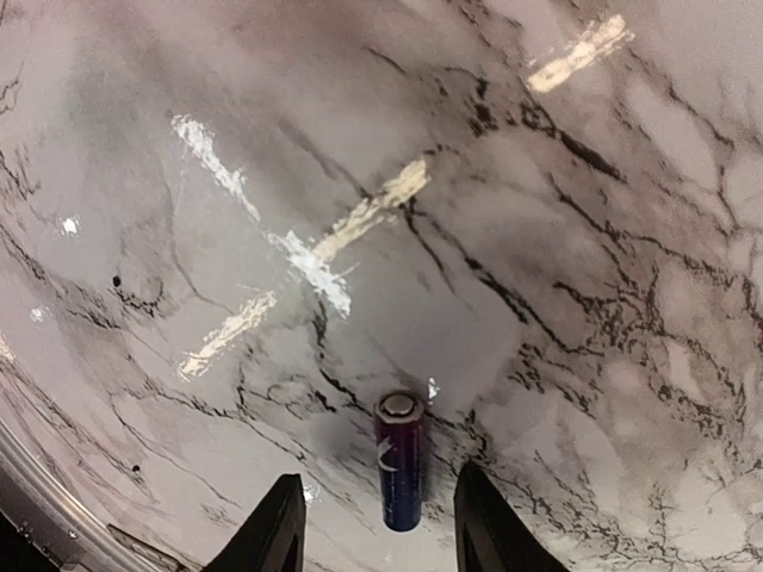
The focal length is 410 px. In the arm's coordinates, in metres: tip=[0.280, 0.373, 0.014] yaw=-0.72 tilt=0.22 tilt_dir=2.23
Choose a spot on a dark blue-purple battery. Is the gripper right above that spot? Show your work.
Dark blue-purple battery: pixel (398, 411)
Where the gripper would land: (381, 488)
Error right in the picture ≈ 0.004 m
Error up in the picture ≈ 0.029 m
Picture right, in the arm's axes = (cos(yaw), sin(yaw)) = (cos(-0.72), sin(-0.72)) = (0.752, -0.659)
Picture up, in the arm's axes = (-sin(yaw), cos(yaw)) = (0.659, 0.752)
Move = error right × picture right + error up × picture up = 0.004 × (0.752, -0.659) + 0.029 × (0.659, 0.752) = (0.022, 0.019) m
Goal = tip + move = (0.280, 0.373) + (0.022, 0.019) = (0.302, 0.392) m
Distance to move = √(0.022² + 0.019²) = 0.029 m
Lined up (within 0.02 m)? 0.029 ≥ 0.02, so no
